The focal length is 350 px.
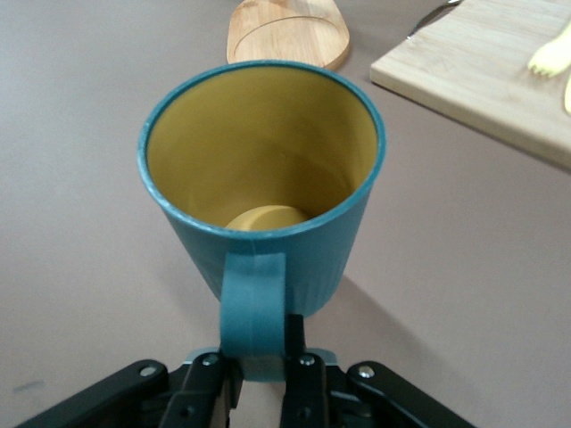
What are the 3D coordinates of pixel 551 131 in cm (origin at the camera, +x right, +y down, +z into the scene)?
(18.9, -6.2, 24.5)

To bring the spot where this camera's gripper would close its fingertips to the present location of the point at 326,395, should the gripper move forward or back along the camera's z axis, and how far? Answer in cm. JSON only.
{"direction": "back", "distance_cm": 6.9}

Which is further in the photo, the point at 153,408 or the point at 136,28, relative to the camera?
the point at 136,28

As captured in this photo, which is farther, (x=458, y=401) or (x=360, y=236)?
(x=360, y=236)

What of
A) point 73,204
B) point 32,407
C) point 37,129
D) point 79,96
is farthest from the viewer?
point 79,96

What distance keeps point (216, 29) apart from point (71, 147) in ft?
0.773

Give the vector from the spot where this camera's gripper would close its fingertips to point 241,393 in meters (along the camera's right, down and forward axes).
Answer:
(-0.016, 0.037, 0.031)

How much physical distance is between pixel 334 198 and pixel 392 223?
85mm

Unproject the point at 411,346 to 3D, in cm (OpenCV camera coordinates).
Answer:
(7.0, 7.3, 19.4)

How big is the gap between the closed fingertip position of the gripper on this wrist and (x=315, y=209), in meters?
0.077

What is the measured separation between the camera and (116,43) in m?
0.475

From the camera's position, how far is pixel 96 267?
0.261 meters

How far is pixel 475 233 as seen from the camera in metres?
0.227

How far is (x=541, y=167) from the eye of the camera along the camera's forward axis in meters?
0.247

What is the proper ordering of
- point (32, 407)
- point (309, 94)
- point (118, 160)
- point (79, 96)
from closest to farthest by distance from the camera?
1. point (309, 94)
2. point (32, 407)
3. point (118, 160)
4. point (79, 96)

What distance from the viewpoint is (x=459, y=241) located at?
8.88 inches

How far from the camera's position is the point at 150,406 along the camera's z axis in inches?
4.14

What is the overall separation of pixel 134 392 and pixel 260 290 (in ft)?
0.159

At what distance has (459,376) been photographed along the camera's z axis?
0.597 ft

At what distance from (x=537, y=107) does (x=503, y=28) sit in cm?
11.3

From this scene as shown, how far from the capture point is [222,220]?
0.610 ft

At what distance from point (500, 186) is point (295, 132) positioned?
0.172 m

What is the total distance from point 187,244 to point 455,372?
15.7 centimetres

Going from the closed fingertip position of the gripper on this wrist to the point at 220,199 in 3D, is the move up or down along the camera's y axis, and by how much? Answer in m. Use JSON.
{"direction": "up", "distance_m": 0.072}

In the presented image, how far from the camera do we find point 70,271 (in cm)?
26.3

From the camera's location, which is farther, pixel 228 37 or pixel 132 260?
pixel 228 37

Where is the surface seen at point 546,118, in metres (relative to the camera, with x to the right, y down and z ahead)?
(0.190, -0.074, 0.253)
